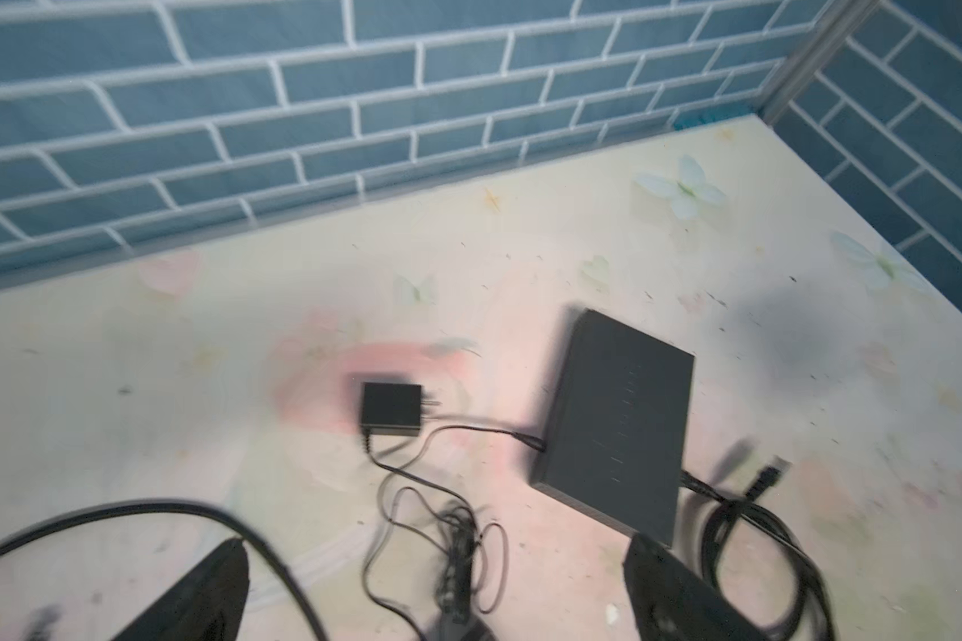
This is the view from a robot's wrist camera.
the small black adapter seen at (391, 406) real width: 0.047 m
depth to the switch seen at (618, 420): 0.311 m
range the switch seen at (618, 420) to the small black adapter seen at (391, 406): 0.185 m
